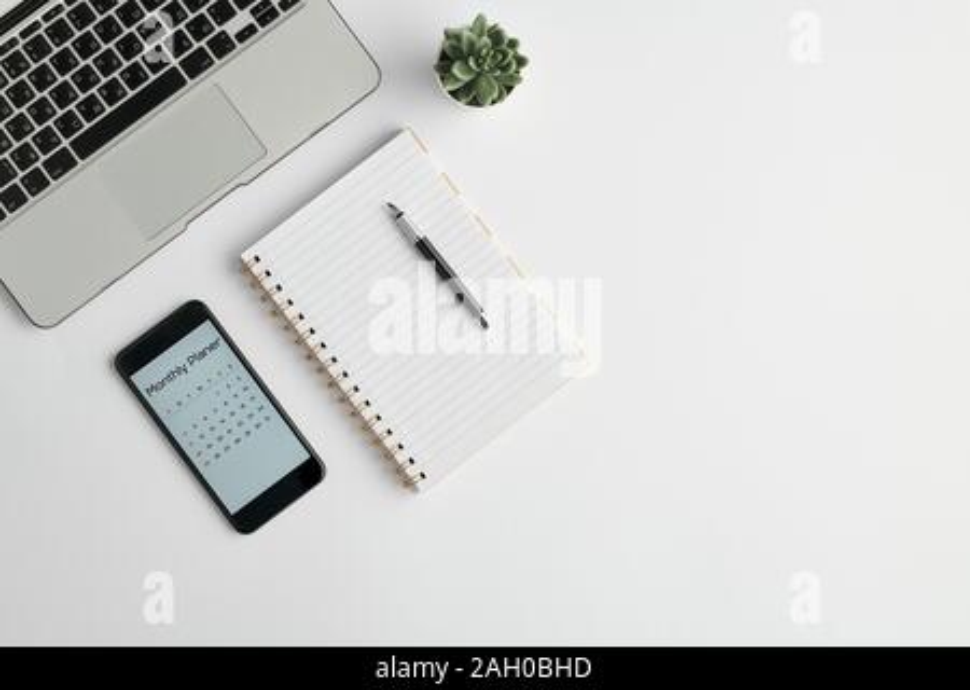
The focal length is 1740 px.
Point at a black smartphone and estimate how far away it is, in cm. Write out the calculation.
Pixel: (220, 417)
Edges: (154, 328), (285, 505)
Size in the image = sqrt((285 - 154)^2 + (505 - 328)^2) = 220 px
True size: about 15.8 cm
Depth = focal length * true size / size in the image = 1740 * 15.8 / 220 = 125.0 cm
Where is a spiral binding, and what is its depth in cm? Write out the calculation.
Pixel: (335, 371)
Edges: (248, 259), (419, 484)
Size in the image = sqrt((419 - 248)^2 + (484 - 259)^2) = 283 px
True size: about 20.2 cm
Depth = focal length * true size / size in the image = 1740 * 20.2 / 283 = 124.2 cm
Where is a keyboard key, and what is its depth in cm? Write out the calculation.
Pixel: (128, 113)
Edges: (74, 152), (179, 74)
Size in the image = sqrt((179 - 74)^2 + (152 - 74)^2) = 131 px
True size: about 9.1 cm
Depth = focal length * true size / size in the image = 1740 * 9.1 / 131 = 120.9 cm
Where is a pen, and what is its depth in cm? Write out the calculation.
Pixel: (438, 264)
Edges: (389, 203), (488, 326)
Size in the image = sqrt((488 - 389)^2 + (326 - 203)^2) = 158 px
True size: about 11.3 cm
Depth = focal length * true size / size in the image = 1740 * 11.3 / 158 = 124.4 cm
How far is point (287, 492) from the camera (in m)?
1.258
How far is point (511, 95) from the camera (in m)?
1.271
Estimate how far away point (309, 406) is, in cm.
126.1
